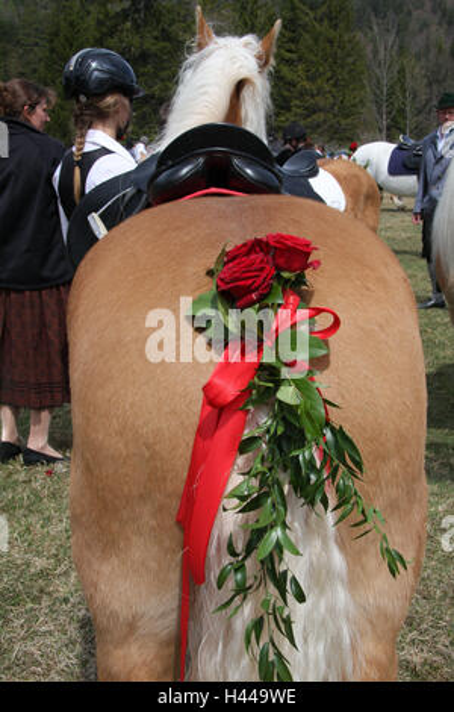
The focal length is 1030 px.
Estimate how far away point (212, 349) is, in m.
2.004
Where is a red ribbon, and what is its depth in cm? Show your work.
Position in the image: (223, 446)
Endpoints: (180, 676), (289, 291)
Size in the image = √((289 − 180)² + (676 − 291)²) = 400 px
Real size ≈ 75.0 cm
Distance from the camera = focal length × real size ÷ size in the image = 1030 × 75.0 ÷ 400 = 193.1 cm
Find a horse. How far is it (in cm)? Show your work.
Position in the image: (164, 429)
Endpoints: (200, 15), (245, 679)
Size in the image = √((245 − 200)² + (679 − 15)²) = 666 px
Real size ≈ 131.7 cm
Distance from the camera = focal length × real size ÷ size in the image = 1030 × 131.7 ÷ 666 = 203.7 cm
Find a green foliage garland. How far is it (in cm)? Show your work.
Position in the image: (280, 468)
Endpoints: (283, 274), (286, 680)
Size in the image = √((286 − 283)² + (680 − 274)²) = 406 px
Real size ≈ 76.2 cm
Distance from the camera = focal length × real size ÷ size in the image = 1030 × 76.2 ÷ 406 = 193.3 cm
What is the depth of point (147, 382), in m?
1.999
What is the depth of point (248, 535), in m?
1.957
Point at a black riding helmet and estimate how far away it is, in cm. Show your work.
Position in the image: (99, 74)
Endpoints: (64, 71), (135, 78)
Size in the image = √((135 − 64)² + (78 − 71)²) = 71 px
Real size ≈ 22.9 cm
Distance from the camera = focal length × real size ÷ size in the image = 1030 × 22.9 ÷ 71 = 332.2 cm
